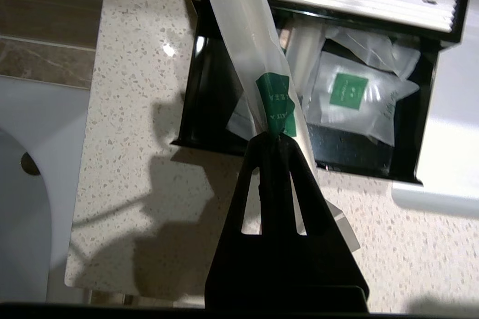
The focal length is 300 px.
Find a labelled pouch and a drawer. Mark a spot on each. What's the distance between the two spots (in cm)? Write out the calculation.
Labelled pouch: pixel (350, 92), depth: about 27.2 cm
Drawer: pixel (210, 81), depth: about 28.7 cm
Difference in the image plane: about 13.0 cm
Depth difference = 28.7 - 27.2 = 1.5 cm
Distance = sqrt(difference in the image plane^2 + depth difference^2) = sqrt(13.0^2 + 1.5^2) = 13.1 cm
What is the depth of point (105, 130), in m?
0.296
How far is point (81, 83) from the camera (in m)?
0.538
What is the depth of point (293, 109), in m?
0.133
